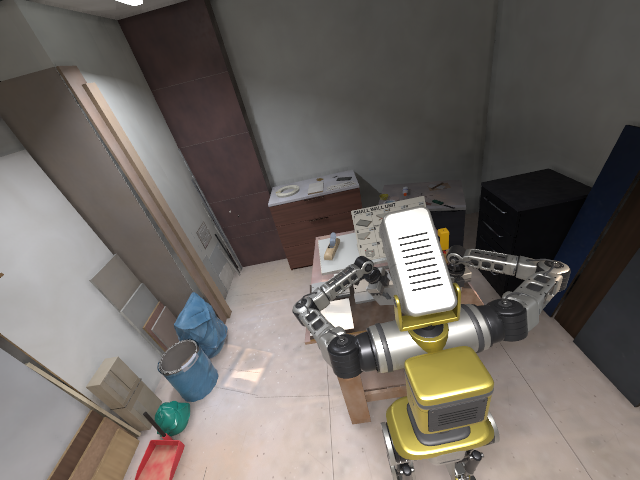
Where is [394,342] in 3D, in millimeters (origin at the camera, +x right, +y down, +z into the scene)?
(190, 261, 722)

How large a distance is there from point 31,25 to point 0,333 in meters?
1.60

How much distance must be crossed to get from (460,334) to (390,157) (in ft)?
8.51

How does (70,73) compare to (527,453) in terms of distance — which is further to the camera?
(70,73)

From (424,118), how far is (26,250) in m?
3.25

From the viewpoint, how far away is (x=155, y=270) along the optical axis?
2339 millimetres

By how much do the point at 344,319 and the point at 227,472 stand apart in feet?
4.21

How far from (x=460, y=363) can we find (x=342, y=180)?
2.37 m

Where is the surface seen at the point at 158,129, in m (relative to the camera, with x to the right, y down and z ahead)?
(-1.394, -0.954, 2.445)

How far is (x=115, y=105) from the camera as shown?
6.501ft

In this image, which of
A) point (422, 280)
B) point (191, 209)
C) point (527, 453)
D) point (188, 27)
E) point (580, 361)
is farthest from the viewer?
point (191, 209)

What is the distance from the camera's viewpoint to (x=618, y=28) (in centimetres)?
150.2

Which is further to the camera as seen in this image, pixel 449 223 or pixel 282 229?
pixel 282 229

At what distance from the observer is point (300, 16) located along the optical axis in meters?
2.36

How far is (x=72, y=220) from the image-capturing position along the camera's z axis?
196.3cm

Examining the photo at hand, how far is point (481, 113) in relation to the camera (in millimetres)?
2816

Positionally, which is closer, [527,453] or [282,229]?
[527,453]

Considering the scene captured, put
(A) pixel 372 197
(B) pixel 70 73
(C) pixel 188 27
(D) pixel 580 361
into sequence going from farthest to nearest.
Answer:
(A) pixel 372 197
(C) pixel 188 27
(D) pixel 580 361
(B) pixel 70 73

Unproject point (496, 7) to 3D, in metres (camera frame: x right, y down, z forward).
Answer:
(1.479, -1.949, 2.374)

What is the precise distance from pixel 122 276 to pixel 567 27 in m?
3.55

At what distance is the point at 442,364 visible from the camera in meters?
0.67

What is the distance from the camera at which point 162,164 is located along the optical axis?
2.40m

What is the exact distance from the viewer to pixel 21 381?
1.49 metres
